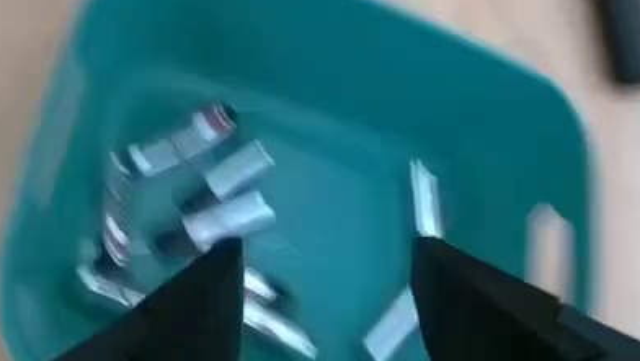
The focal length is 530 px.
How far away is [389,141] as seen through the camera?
26.5cm

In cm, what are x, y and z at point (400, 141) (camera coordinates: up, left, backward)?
(2.0, -3.9, -26.7)

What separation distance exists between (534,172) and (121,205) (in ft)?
0.58

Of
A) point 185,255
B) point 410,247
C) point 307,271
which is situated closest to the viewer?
point 185,255

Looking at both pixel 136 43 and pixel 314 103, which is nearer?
pixel 136 43

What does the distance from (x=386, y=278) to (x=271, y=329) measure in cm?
6.3

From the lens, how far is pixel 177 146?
221 millimetres

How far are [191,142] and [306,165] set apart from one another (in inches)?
2.19

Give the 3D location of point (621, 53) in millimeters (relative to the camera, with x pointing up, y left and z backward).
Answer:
(84, -196, -358)

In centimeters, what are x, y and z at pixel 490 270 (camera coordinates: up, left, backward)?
(-1.5, -2.8, -9.1)

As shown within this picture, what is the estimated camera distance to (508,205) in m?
0.25

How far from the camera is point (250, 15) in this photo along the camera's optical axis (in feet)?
0.64

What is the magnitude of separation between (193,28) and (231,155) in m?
0.06

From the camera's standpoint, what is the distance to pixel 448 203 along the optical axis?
0.27 meters

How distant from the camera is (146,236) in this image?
0.695 ft

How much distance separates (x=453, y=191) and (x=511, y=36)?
0.382ft

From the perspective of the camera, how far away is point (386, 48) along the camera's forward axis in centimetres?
20.9

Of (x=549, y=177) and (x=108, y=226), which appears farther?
(x=549, y=177)

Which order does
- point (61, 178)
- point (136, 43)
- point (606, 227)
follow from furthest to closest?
point (606, 227)
point (136, 43)
point (61, 178)

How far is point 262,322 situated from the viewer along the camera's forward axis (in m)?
0.22

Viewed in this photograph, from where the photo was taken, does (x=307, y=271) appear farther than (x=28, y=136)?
Yes

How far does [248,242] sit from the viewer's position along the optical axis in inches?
9.11

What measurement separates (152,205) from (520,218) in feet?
0.53
